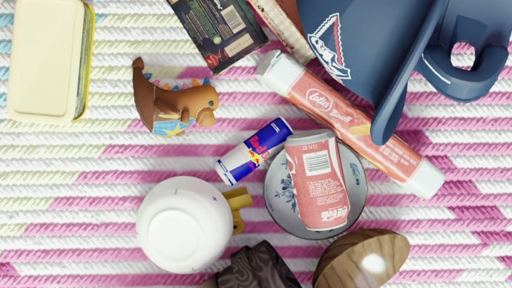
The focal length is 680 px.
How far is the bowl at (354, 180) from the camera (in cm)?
75.6
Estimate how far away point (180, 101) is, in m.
0.718
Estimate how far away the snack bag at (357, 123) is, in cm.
73.9
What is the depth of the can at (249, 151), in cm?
75.8
